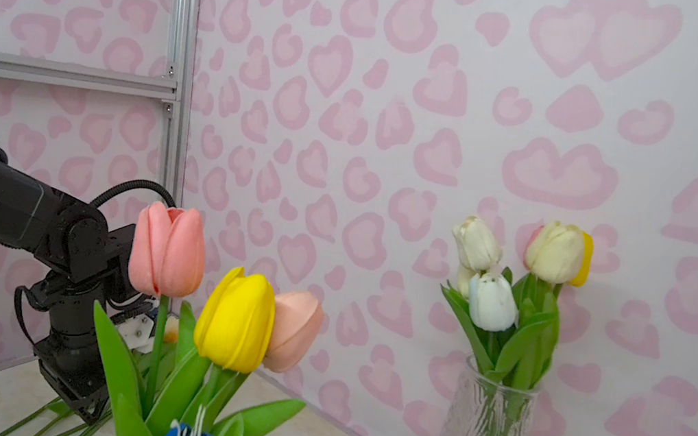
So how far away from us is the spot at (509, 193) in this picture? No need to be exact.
I'd estimate 0.55 m.

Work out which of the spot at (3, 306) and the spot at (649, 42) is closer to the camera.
It's the spot at (649, 42).

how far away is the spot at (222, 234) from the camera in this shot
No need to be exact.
0.78 m.

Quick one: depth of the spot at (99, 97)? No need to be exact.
Looks like 0.68 m.

